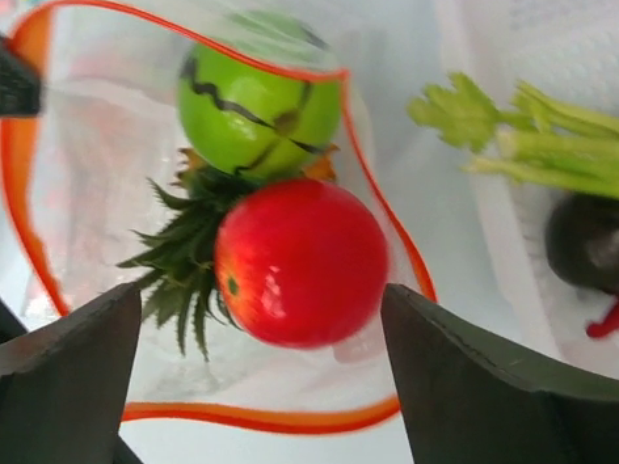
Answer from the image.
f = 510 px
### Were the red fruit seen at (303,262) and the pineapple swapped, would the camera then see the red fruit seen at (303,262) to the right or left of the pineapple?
left

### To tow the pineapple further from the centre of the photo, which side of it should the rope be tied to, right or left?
left

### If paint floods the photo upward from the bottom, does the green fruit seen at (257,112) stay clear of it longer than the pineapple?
yes

